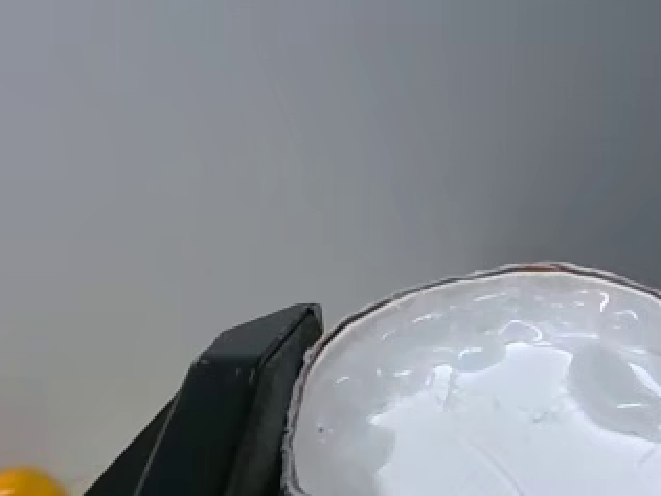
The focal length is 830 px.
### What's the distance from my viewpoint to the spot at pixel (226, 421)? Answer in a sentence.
Seen from the camera, the spot at pixel (226, 421) lies at a depth of 7.1 centimetres.

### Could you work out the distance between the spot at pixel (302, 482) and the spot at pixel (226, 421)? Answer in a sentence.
The Euclidean distance from the spot at pixel (302, 482) to the spot at pixel (226, 421) measures 0.8 centimetres.

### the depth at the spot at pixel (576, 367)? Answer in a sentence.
The distance between the lens and the spot at pixel (576, 367) is 8.3 centimetres.

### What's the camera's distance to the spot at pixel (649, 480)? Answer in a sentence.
The estimated depth of the spot at pixel (649, 480) from the camera is 6.8 centimetres.

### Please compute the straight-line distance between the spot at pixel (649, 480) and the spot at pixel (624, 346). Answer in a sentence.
A string stretched from the spot at pixel (649, 480) to the spot at pixel (624, 346) would measure 1.9 centimetres.

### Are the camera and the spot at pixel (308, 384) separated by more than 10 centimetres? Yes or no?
no

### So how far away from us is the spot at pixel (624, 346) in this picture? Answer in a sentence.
The spot at pixel (624, 346) is at a depth of 8.4 centimetres.

